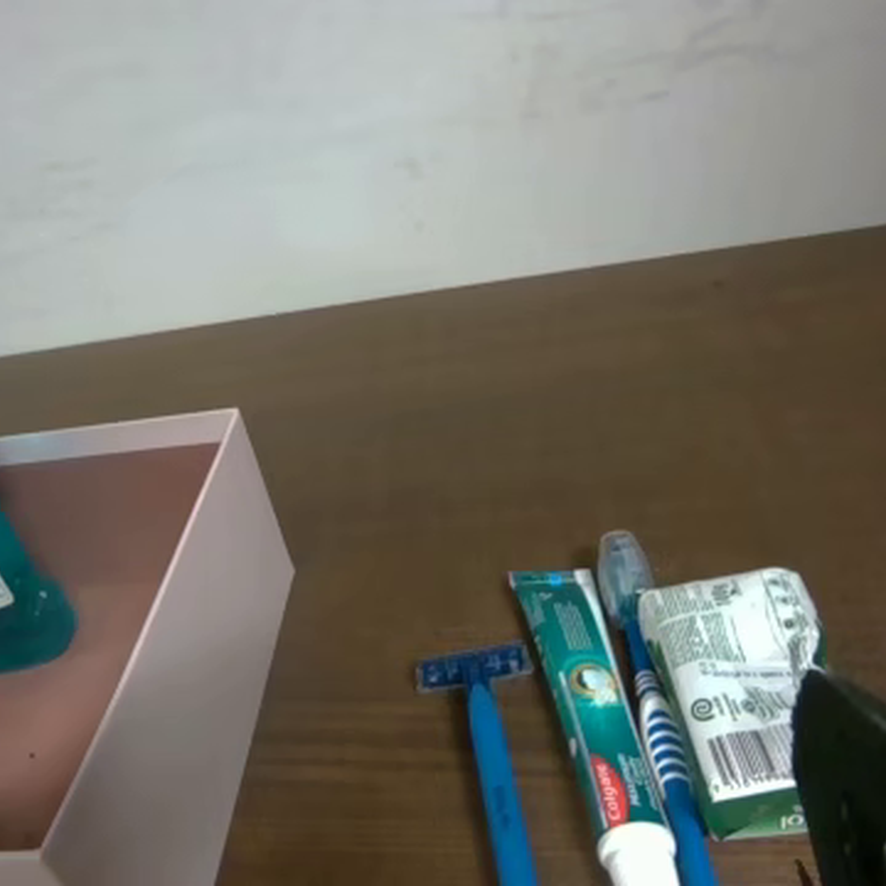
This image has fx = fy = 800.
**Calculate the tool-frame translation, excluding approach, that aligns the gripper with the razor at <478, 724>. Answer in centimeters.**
4.3 cm right; 12.8 cm down.

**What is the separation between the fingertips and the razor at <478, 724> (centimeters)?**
19.1 cm.

